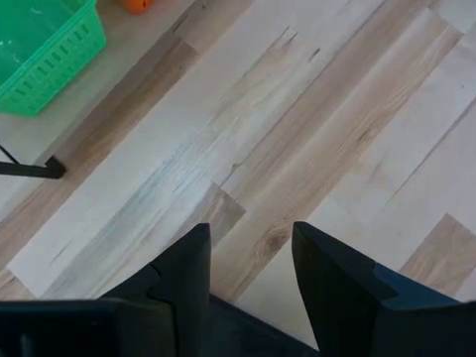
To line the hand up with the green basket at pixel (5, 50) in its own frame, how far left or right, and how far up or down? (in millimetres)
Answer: 202 mm left, 69 mm up.
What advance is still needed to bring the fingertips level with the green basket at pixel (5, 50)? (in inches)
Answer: 8.1 in.
